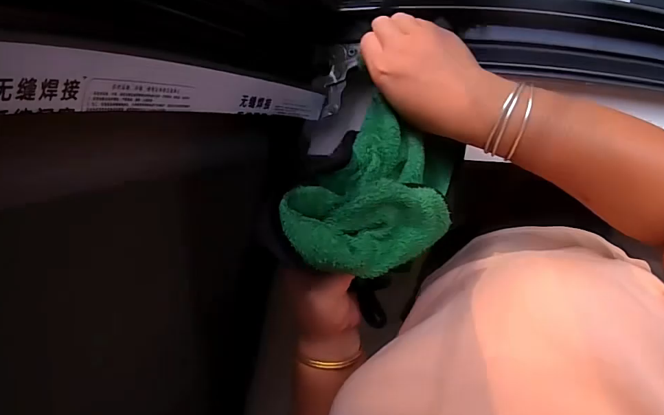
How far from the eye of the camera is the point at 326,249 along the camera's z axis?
0.836ft

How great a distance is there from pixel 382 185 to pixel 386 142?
2.88 inches

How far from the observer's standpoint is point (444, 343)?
26.2 centimetres

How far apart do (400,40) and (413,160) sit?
0.10 metres

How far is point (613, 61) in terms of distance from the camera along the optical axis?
34.4 cm

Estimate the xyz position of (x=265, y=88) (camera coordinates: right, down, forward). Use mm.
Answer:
(-53, -90, 311)

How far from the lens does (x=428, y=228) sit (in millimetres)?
273

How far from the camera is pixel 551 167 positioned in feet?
0.92

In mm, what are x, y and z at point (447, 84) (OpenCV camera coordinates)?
(85, -95, 303)

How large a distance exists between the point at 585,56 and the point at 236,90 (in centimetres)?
33.9

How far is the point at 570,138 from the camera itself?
261 mm

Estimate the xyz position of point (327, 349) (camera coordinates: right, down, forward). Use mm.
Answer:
(-7, 119, 340)

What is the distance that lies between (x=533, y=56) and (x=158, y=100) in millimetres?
349

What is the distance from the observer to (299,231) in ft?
0.83

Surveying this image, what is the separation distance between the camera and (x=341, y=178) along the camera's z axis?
29.6 cm

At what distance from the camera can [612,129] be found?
24.5cm
